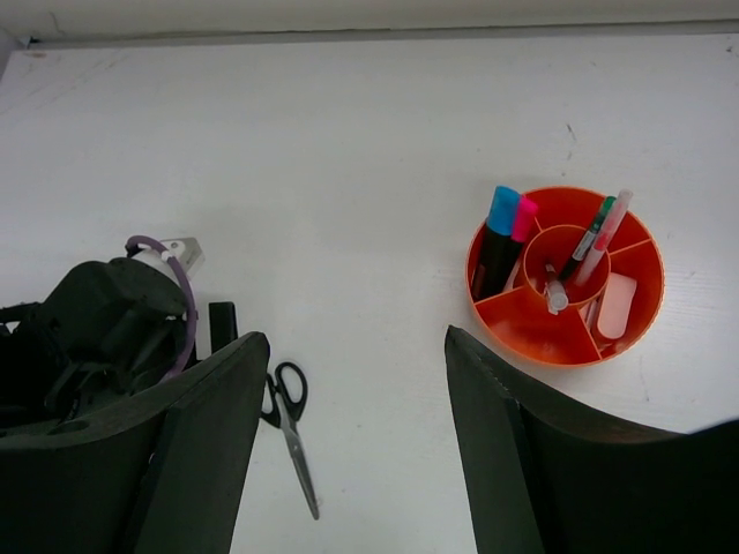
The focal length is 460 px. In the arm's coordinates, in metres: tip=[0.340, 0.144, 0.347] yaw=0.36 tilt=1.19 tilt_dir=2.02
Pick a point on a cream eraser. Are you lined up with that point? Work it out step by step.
Cream eraser: at (614, 308)
Going straight down, the gripper lands at: (439, 396)
Error right in the picture ~ 0.150 m
Error up in the picture ~ 0.060 m
Picture right, in the arm's axes = (cos(yaw), sin(yaw)) = (cos(0.36), sin(0.36)) = (0.936, 0.352)
Picture up, in the arm's axes = (-sin(yaw), cos(yaw)) = (-0.352, 0.936)
Move = error right * picture right + error up * picture up = 0.150 * (0.936, 0.352) + 0.060 * (-0.352, 0.936) = (0.119, 0.109) m
Target = tip + move = (0.340, 0.144) + (0.119, 0.109) = (0.459, 0.253) m
Length of the move = sqrt(0.119**2 + 0.109**2) = 0.161 m
Lined up (within 0.02 m)? 0.161 >= 0.02, so no
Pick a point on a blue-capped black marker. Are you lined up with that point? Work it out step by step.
Blue-capped black marker: at (499, 225)
Going straight down, the gripper lands at: (439, 396)
Error right in the picture ~ 0.064 m
Error up in the picture ~ 0.129 m
Picture right, in the arm's axes = (cos(yaw), sin(yaw)) = (cos(0.36), sin(0.36)) = (0.936, 0.352)
Picture up, in the arm's axes = (-sin(yaw), cos(yaw)) = (-0.352, 0.936)
Move = error right * picture right + error up * picture up = 0.064 * (0.936, 0.352) + 0.129 * (-0.352, 0.936) = (0.014, 0.143) m
Target = tip + move = (0.340, 0.144) + (0.014, 0.143) = (0.354, 0.287) m
Length of the move = sqrt(0.014**2 + 0.143**2) = 0.144 m
Lined up (within 0.02 m)? 0.144 >= 0.02, so no
